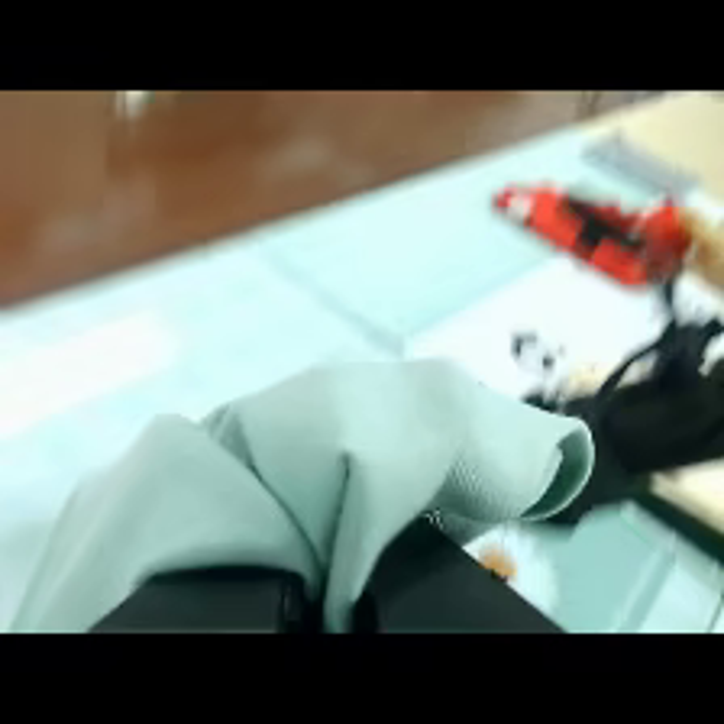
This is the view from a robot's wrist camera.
Q: Pick the nearer of pixel x=260, y=379 and pixel x=376, y=179. Format: JSON
A: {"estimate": "pixel x=260, y=379"}
Q: does the camera sit more than 150 centimetres from pixel x=606, y=551
Format: JSON
A: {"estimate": false}
Q: What distance is pixel x=606, y=589 from the camera at (centimetres)? Format: JSON
A: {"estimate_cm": 71.2}
Q: Which one's nearer, pixel x=121, y=328 or pixel x=402, y=302? Format: JSON
A: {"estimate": "pixel x=121, y=328"}
Q: Distance between pixel x=121, y=328 and pixel x=189, y=395 please
(in centimetres) Format: JSON
A: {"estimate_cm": 10.1}
Q: camera to pixel x=189, y=395 distance pls
(in centimetres) Format: JSON
A: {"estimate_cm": 71.5}
Q: If I drew a straight line from pixel x=376, y=179 to pixel x=260, y=379, how long would it be (centimetres)? Format: JSON
A: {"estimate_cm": 51.3}
